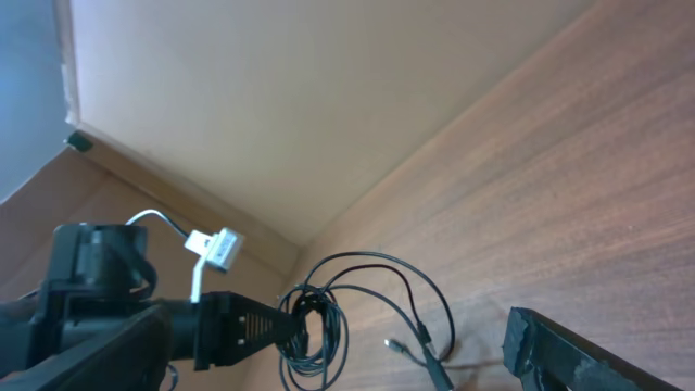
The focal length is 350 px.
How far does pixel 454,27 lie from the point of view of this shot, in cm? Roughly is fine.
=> 55 cm
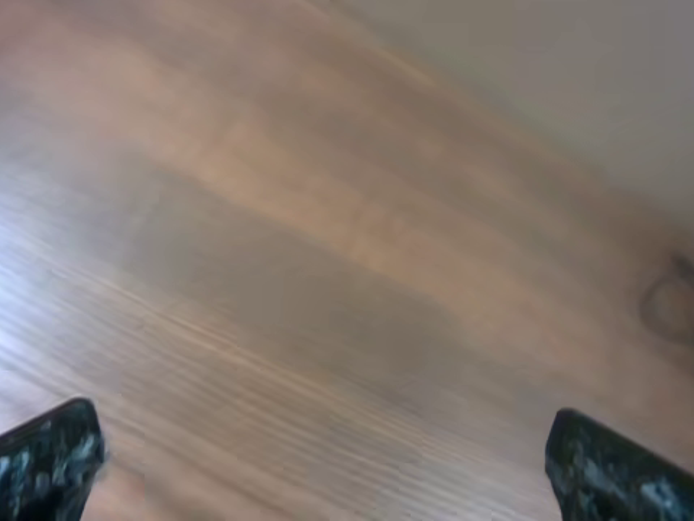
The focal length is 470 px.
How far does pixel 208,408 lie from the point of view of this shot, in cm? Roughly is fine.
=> 35 cm
